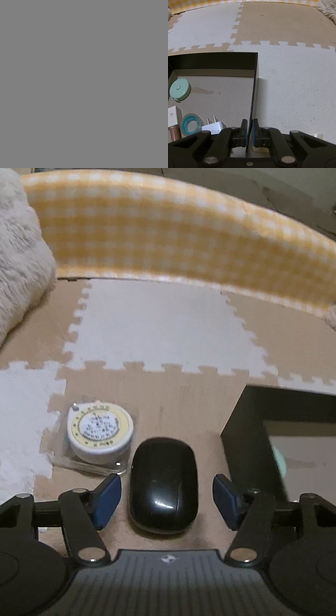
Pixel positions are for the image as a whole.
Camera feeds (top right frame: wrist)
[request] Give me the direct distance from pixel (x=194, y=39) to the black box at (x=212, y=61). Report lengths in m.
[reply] 0.188m
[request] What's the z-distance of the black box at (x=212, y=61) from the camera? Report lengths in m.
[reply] 0.233m
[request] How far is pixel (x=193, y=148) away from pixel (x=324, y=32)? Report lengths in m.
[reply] 0.435m
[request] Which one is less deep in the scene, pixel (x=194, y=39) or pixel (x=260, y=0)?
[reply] Pixel (x=194, y=39)
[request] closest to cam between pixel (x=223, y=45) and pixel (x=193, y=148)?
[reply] Pixel (x=193, y=148)
